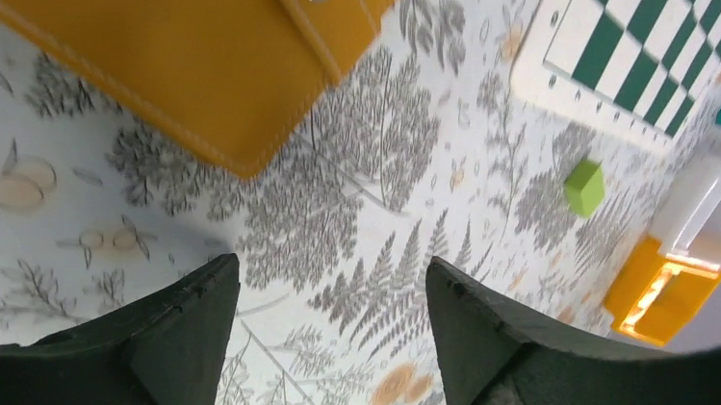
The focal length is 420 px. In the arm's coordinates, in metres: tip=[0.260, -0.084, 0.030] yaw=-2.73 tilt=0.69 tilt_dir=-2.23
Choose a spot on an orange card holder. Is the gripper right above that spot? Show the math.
Orange card holder: at (166, 53)
Where the gripper would land: (297, 235)
Gap right in the picture: about -0.041 m
Gap up in the picture: about 0.076 m
Picture right, in the arm's axes = (cos(yaw), sin(yaw)) = (cos(-2.73), sin(-2.73)) = (-0.916, -0.400)
Picture up, in the arm's axes = (-sin(yaw), cos(yaw)) = (0.400, -0.916)
Move = gap right * picture right + gap up * picture up = -0.041 * (-0.916, -0.400) + 0.076 * (0.400, -0.916) = (0.068, -0.053) m
Goal = tip + move = (0.260, -0.084) + (0.068, -0.053) = (0.328, -0.137) m
Length of the move = sqrt(0.068^2 + (-0.053)^2) = 0.086 m
Lined up (within 0.02 m)? 0.086 >= 0.02, so no
